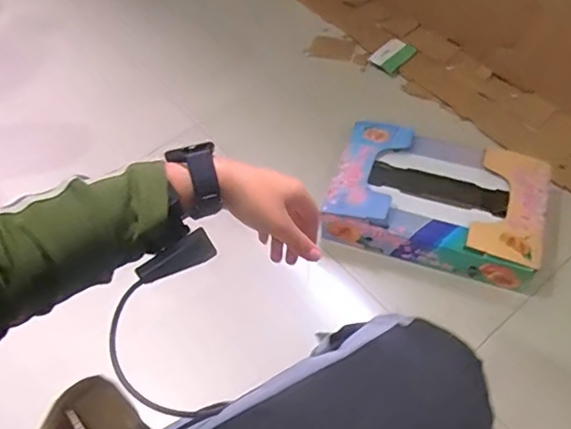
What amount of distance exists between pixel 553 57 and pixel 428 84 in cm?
28.0

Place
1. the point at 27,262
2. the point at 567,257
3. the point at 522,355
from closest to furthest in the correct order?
the point at 27,262 → the point at 522,355 → the point at 567,257

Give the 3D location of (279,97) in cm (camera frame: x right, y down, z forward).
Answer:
(-1.6, -32.6, 144.6)

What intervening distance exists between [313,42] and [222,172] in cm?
99.6

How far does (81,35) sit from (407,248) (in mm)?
1090

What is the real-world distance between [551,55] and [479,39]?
17.6cm

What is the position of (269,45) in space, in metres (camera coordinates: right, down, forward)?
(-0.043, -0.464, 1.431)

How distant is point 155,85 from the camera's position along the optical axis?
1547 mm

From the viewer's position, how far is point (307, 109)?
4.658 feet

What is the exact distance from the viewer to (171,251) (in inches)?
17.83

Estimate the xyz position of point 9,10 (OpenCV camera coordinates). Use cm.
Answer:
(-68.8, -50.7, 129.3)

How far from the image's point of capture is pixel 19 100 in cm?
127.5

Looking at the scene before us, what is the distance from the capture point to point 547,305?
3.121 feet

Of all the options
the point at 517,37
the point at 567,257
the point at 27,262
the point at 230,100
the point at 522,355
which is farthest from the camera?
the point at 230,100

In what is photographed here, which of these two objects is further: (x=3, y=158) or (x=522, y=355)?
(x=3, y=158)

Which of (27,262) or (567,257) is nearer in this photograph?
(27,262)

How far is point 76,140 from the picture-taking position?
1.35 metres

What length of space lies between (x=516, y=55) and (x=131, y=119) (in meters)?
1.03

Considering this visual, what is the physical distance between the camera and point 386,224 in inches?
38.09

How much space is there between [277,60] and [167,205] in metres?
1.08

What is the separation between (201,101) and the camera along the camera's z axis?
4.994 ft

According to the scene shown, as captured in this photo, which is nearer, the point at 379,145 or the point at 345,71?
the point at 379,145

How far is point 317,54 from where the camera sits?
134.8 cm
